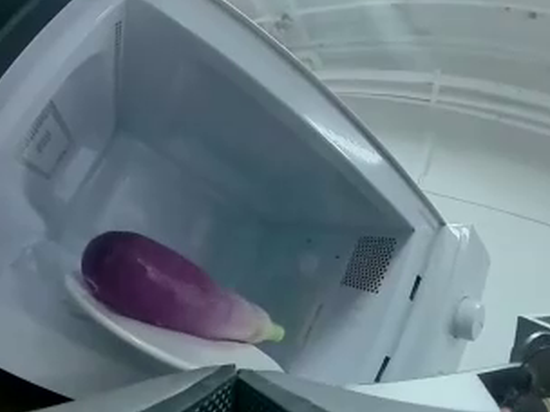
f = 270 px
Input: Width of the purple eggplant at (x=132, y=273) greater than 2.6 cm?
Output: Yes
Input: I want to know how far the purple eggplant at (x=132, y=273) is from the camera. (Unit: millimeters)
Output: The camera is separated from the purple eggplant at (x=132, y=273) by 132 mm.
